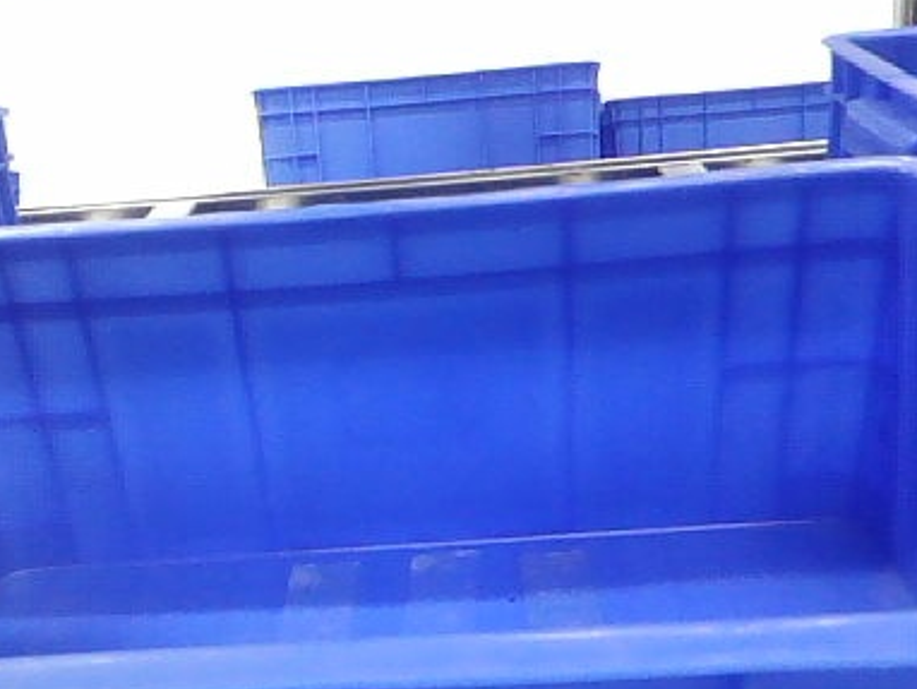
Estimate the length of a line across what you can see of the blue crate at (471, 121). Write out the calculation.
Physical span ≈ 39.5 cm
Edges: (263, 138), (598, 109)
Span in pixels = √((598 − 263)² + (138 − 109)²) = 336 px
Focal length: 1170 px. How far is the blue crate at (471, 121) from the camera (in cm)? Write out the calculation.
Distance = focal length × physical span / span in pixels = 1170 × 39.5 / 336 = 137.5 cm
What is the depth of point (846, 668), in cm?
19.0
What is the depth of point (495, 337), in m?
0.486
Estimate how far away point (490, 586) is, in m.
0.502
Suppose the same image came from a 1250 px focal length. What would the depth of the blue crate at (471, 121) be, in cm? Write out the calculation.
Distance = focal length × physical span / span in pixels = 1250 × 39.5 / 336 = 146.9 cm
